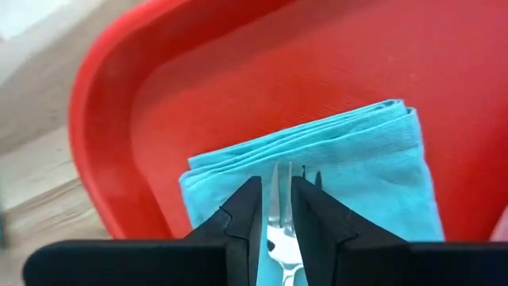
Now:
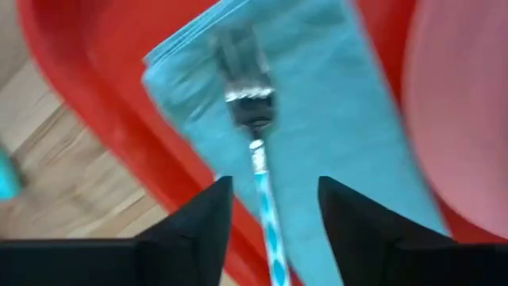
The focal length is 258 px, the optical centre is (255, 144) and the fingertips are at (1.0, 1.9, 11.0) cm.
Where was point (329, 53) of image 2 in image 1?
[395, 211]
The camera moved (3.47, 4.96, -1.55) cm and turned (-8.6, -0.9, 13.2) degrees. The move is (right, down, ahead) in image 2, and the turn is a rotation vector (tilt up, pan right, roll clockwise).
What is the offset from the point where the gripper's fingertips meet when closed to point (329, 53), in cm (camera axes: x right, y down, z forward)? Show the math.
In image 1: (395, 211)
Lens distortion: small
With the camera's turn undone = (395, 211) rotated by (8.6, 0.9, -13.2) degrees = (405, 138)
Disparity in y = 138 − 53 = 85 px
Pixels from centre = 138 − 144 = -6 px
Depth = (focal length × move down − pixels from centre × move ahead) ÷ disparity = (258 × 4.96 − (-6) × (-1.55)) ÷ 85 = (1279.68 − 9.3) ÷ 85 = 1270.38 ÷ 85 = 14.9 cm
Right of the camera = (x − centre x) × depth ÷ focal length = (329 − 255) × 14.9 ÷ 258 = 4.3 cm
Down from the camera = (y − centre y) × depth ÷ focal length = (53 − 144) × 14.9 ÷ 258 = -5.3 cm
Offset = (right, down, depth) − fingertips = (4.3, -5.3, 14.9) − (1.0, 1.9, 11.0) = (3.3, -7.2, 3.9) cm
Would the fingertips close on that exact spot? no
